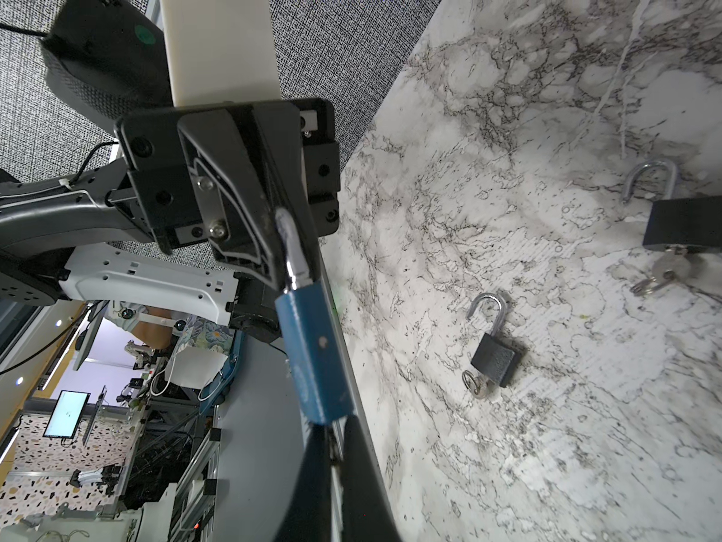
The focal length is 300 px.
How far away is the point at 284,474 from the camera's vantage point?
18.08 inches

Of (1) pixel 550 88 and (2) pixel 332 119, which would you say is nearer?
(2) pixel 332 119

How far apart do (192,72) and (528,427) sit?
28.3 cm

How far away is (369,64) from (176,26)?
588mm

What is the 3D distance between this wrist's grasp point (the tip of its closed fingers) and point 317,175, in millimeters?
120

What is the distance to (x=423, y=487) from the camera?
0.275 m

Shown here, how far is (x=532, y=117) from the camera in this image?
11.78 inches

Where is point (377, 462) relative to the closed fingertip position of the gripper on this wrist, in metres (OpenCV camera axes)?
(0.023, 0.139, 0.228)

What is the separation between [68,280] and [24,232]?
82 mm

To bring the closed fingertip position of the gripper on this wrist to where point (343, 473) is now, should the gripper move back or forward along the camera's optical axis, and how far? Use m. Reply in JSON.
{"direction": "back", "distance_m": 0.023}

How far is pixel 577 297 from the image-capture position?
225 mm

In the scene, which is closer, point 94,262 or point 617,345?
point 617,345

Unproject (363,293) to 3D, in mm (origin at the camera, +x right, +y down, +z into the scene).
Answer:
(1, 29, 440)

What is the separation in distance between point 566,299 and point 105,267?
0.480m

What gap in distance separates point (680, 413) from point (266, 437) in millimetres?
547

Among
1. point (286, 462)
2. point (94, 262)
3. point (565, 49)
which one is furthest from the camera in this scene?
point (286, 462)

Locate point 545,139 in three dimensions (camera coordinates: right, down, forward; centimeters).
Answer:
(16.6, -11.2, 28.1)

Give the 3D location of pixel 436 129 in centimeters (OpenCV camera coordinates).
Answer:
(10.2, -18.2, 41.8)

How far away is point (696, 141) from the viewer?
200mm

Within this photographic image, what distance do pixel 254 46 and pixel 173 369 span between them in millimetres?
898

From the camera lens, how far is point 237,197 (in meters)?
0.096

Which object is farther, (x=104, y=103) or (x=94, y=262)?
(x=94, y=262)

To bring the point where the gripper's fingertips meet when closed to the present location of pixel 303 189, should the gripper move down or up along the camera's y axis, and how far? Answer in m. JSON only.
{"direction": "up", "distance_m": 0.074}

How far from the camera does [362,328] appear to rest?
415 mm

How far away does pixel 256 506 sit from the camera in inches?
19.70

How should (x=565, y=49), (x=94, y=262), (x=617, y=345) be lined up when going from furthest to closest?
(x=94, y=262)
(x=565, y=49)
(x=617, y=345)

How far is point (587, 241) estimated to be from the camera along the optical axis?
0.230 m
